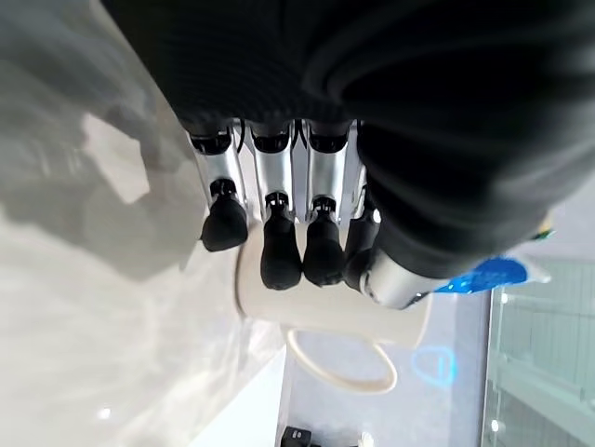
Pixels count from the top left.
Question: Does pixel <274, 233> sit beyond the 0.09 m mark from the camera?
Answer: Yes.

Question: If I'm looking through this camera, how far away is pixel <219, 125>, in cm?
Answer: 9.4 cm.

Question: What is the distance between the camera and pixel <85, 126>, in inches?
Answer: 3.5 in.

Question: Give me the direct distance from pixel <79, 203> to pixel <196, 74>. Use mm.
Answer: 58 mm.

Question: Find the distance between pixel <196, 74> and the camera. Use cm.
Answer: 6.3 cm.

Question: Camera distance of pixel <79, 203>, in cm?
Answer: 8.9 cm.

